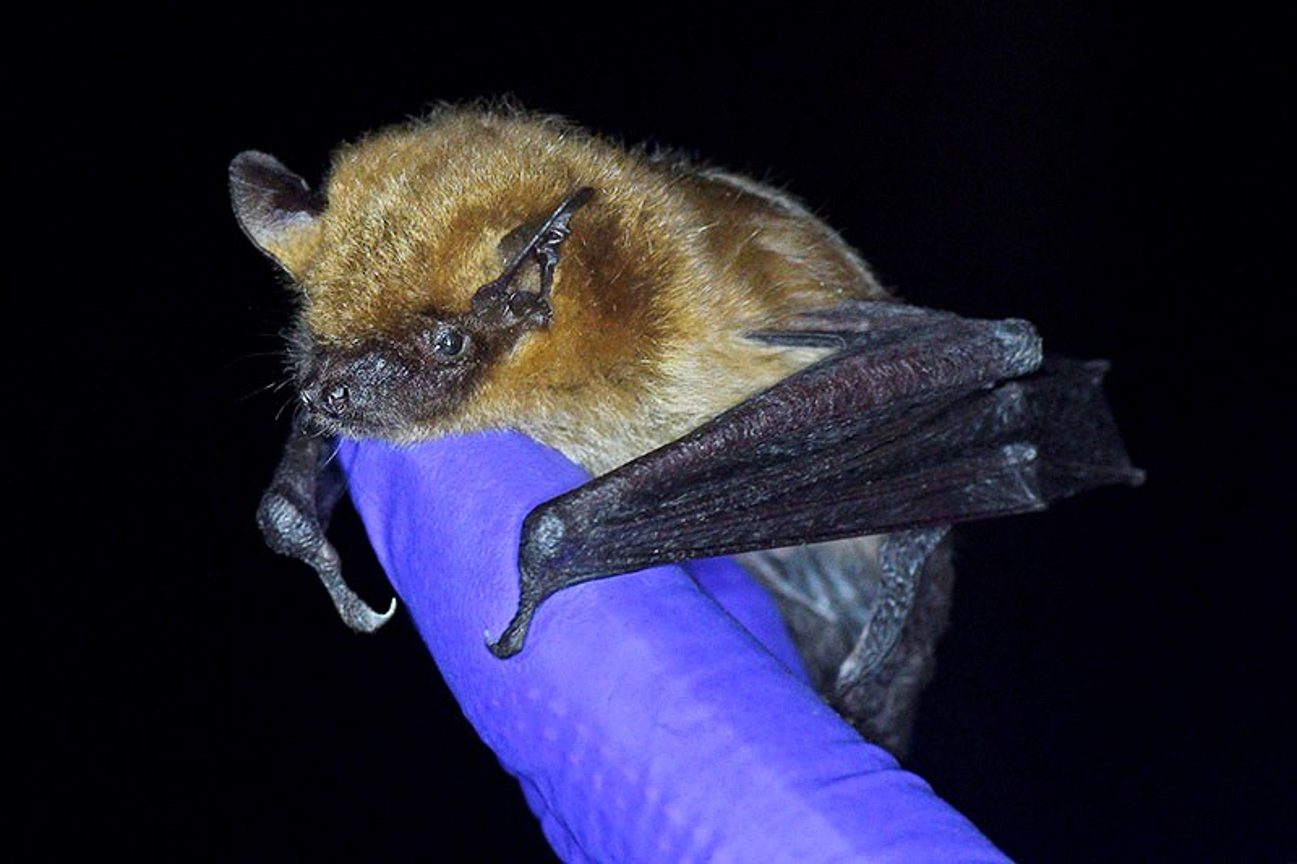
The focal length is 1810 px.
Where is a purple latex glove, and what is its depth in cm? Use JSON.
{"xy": [634, 681], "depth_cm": 10.9}
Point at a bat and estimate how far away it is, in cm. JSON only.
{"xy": [659, 376], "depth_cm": 12.6}
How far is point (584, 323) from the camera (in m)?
0.122
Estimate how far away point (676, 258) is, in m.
0.125
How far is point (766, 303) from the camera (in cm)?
13.0
